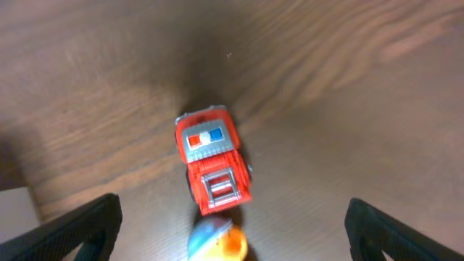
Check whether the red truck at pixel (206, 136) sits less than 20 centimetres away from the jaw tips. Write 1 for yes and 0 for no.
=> 1
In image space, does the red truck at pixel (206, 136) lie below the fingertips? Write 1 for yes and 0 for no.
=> 0.
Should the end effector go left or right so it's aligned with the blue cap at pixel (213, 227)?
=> Left.
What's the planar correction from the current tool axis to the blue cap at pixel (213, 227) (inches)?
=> Left by 0.6 inches and down by 4.1 inches.
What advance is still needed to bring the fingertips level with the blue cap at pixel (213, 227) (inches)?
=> Approx. 3.6 inches.
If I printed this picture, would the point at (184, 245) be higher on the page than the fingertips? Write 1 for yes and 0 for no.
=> 0.
